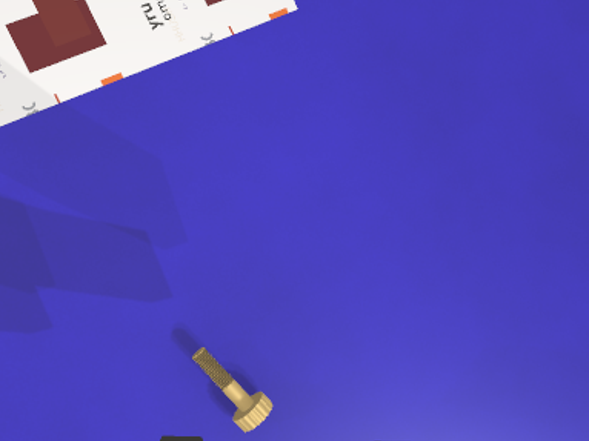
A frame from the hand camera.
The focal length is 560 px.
Is the bolt seen at (236, 394) nearer the camera than point (417, 146), or is it the reverse? Answer in a sentence.
The bolt seen at (236, 394) is the nearer one.
From where the camera stands, is point (546, 22) or point (276, 415) closer? Tell me briefly.
Point (276, 415), I think.
I need the actual distance from the bolt seen at (236, 394) to point (49, 120), not the on-screen one. Tell me briefly.
Roughly 9.5 centimeters in a straight line.
Compute the depth of point (508, 395) in camera coordinates. Tell me briefly.
Roughly 19.5 centimeters from the viewpoint.
